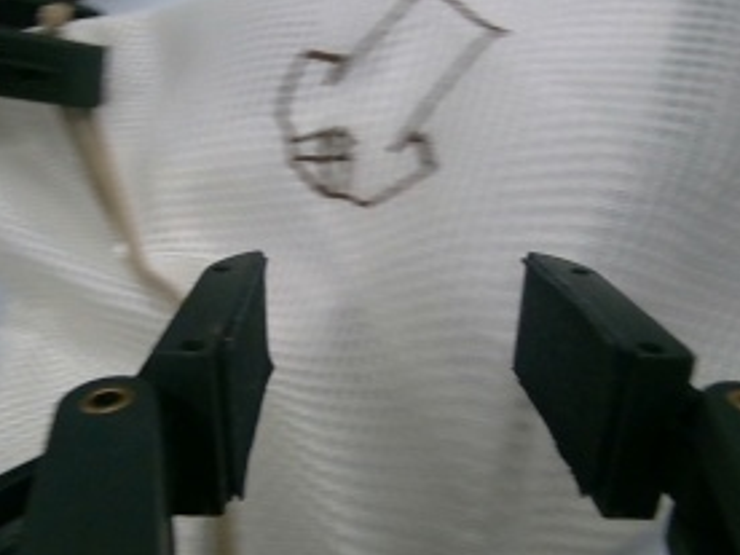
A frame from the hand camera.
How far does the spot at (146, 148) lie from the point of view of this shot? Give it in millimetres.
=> about 212 millimetres
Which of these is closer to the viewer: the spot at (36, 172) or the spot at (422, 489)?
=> the spot at (422, 489)
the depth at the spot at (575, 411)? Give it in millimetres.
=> about 84 millimetres
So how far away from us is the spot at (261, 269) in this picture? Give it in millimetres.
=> about 103 millimetres
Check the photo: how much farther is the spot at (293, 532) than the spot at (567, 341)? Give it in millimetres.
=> about 61 millimetres
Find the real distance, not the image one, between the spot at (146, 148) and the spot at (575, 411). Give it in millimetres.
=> about 183 millimetres
